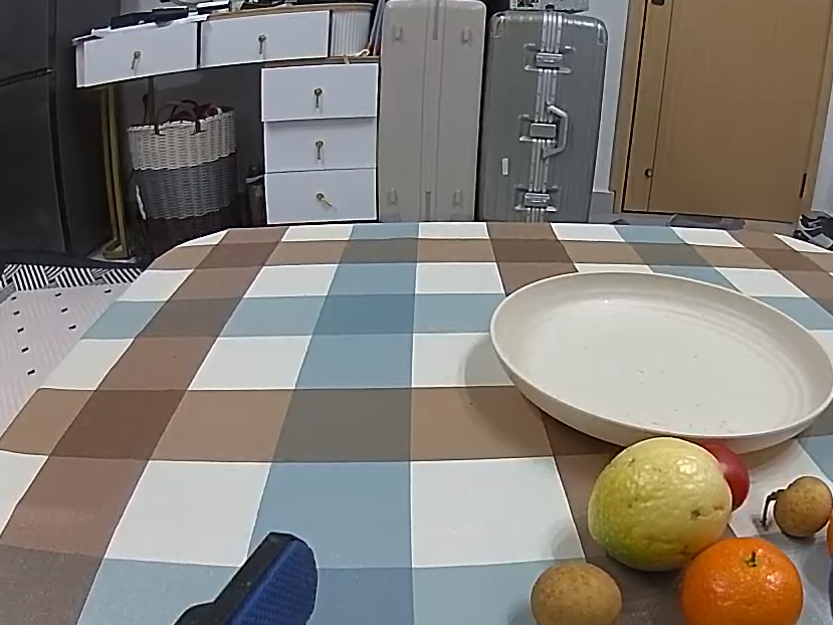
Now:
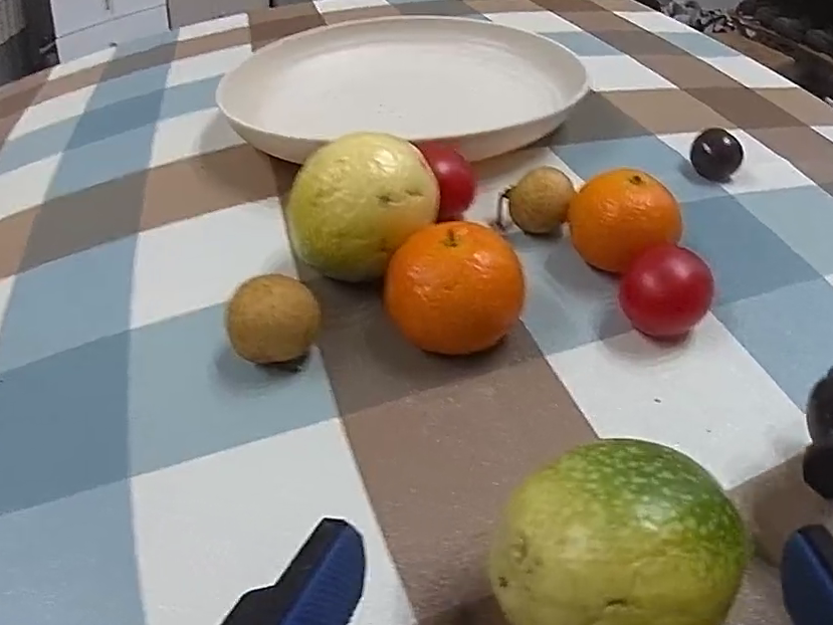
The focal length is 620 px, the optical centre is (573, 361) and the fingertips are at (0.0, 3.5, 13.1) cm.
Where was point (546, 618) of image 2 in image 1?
out of view
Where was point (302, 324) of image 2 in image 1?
[611, 615]
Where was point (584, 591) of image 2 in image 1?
out of view
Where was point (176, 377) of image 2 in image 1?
out of view
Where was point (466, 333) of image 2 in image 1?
out of view
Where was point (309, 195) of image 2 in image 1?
[625, 496]
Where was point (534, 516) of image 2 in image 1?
out of view
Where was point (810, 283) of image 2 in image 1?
out of view
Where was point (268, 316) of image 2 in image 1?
[584, 606]
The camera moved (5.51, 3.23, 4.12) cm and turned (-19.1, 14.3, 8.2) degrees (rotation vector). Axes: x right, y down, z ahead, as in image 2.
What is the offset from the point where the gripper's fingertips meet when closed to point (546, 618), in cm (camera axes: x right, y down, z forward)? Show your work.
Same point in image 1: out of view, so can't triangulate
Depth by eye ≈ 12.0 cm
Right of the camera ≈ -0.6 cm
Down from the camera ≈ 5.3 cm
From the fingertips = (right, down, depth) - fingertips = (-0.6, 5.3, 12.0) - (0.0, 3.5, 13.1) = (-0.6, 1.8, -1.1) cm
Is that point where the fingertips would close? maybe
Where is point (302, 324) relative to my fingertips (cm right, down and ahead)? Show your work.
Same point in image 1: (611, 615)
Lens distortion: too large to triangulate
Depth by eye ≈ 19.4 cm
Right of the camera ≈ -9.1 cm
Down from the camera ≈ -1.2 cm
From the fingertips = (right, down, depth) - fingertips = (-9.1, -1.2, 19.4) - (0.0, 3.5, 13.1) = (-9.1, -4.7, 6.3) cm
Is that point where the fingertips would close? no
